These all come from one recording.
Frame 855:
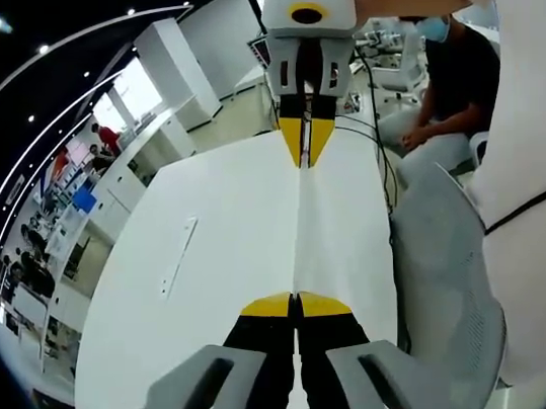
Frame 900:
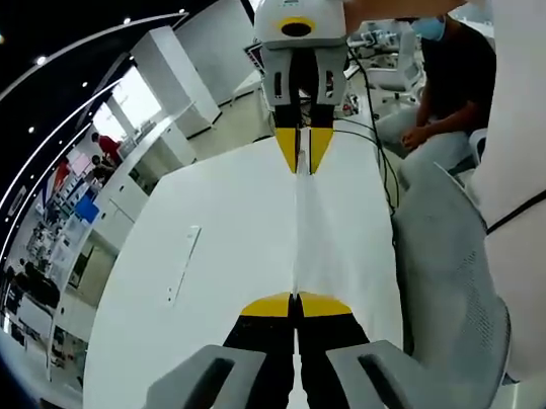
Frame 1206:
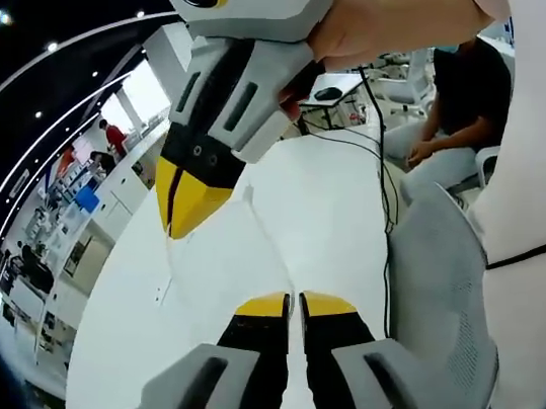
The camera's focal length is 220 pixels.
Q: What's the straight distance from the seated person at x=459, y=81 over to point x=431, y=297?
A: approximately 856 millimetres
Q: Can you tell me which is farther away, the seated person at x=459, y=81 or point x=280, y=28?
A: the seated person at x=459, y=81
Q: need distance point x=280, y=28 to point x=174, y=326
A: approximately 602 millimetres
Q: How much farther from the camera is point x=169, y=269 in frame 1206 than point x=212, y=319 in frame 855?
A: 168 millimetres
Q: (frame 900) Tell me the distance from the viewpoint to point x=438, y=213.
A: approximately 268 millimetres
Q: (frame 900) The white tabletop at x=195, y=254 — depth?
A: approximately 628 millimetres
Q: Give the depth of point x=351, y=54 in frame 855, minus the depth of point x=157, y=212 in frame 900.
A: -801 millimetres
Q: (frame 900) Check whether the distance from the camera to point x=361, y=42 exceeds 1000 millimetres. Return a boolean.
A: true
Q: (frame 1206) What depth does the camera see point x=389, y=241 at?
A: approximately 390 millimetres
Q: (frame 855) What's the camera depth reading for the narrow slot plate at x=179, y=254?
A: approximately 628 millimetres
